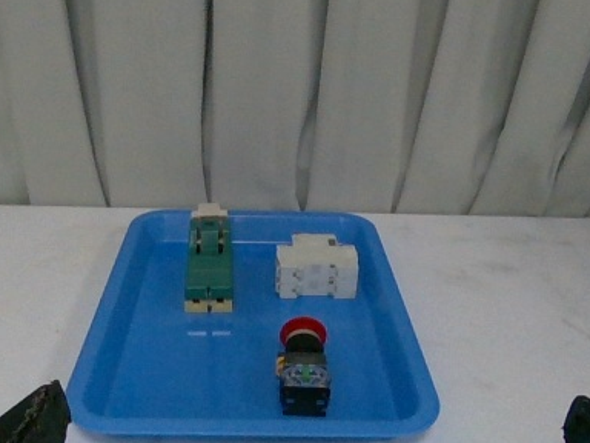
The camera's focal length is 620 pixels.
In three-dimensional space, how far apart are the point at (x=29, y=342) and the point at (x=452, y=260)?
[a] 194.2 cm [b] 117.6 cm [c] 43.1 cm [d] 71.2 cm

c

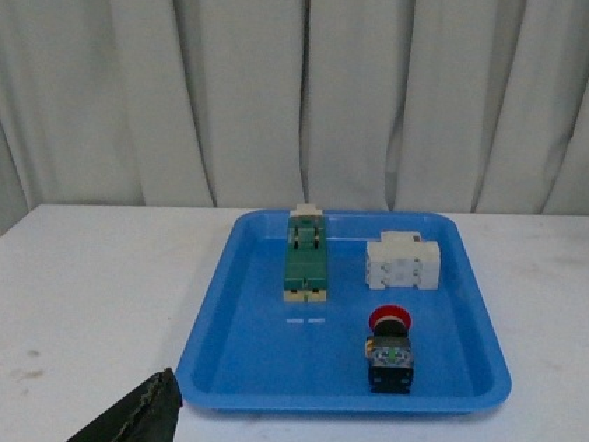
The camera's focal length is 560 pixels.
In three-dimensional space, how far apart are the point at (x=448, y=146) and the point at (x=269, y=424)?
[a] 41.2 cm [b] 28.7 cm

a

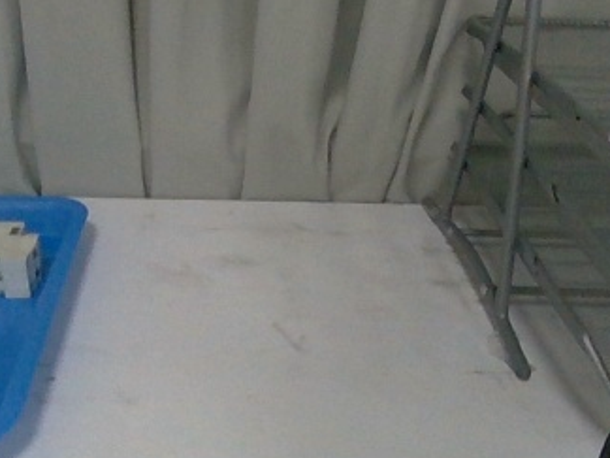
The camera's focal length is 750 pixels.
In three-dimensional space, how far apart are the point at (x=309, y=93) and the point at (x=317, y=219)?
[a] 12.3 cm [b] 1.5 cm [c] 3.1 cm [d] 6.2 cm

a

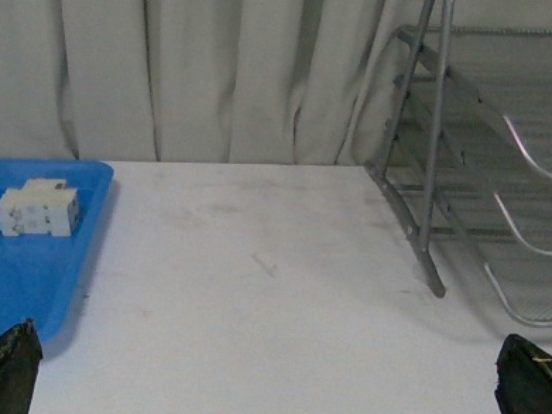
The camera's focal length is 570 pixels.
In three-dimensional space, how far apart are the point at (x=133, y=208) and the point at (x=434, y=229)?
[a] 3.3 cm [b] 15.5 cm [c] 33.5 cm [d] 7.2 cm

c

